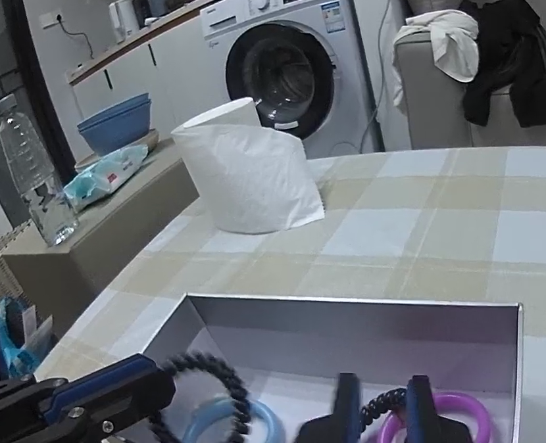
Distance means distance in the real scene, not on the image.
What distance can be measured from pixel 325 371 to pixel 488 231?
17.6 cm

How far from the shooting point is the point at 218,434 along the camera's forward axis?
8.01 inches

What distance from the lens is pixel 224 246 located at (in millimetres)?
416

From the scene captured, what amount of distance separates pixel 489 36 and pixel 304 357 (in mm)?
1185

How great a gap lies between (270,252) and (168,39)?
5.427 ft

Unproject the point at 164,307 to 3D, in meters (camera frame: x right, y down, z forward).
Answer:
(-0.102, 0.074, 0.357)

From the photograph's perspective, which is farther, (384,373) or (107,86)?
(107,86)

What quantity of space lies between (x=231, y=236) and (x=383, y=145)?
3.744 ft

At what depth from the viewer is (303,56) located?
54.62 inches

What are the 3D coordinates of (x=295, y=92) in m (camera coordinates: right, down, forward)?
(0.066, -0.495, 1.507)

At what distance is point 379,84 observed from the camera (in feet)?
4.386

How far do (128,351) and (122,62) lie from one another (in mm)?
1965

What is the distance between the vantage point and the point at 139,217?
55.2 cm

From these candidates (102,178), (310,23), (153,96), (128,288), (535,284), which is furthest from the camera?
(153,96)

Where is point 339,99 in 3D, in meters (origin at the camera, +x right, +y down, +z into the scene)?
(0.217, -0.440, 1.399)

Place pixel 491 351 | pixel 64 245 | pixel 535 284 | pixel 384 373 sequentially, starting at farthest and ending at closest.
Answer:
pixel 64 245 > pixel 535 284 > pixel 384 373 > pixel 491 351

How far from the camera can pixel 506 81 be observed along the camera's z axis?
37.39 inches

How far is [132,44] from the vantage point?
1815mm

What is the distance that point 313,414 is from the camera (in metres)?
0.200

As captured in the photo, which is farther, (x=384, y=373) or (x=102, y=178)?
(x=102, y=178)

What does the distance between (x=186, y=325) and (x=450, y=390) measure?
151 mm

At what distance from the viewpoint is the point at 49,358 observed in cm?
35.8

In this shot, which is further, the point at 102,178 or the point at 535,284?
the point at 102,178
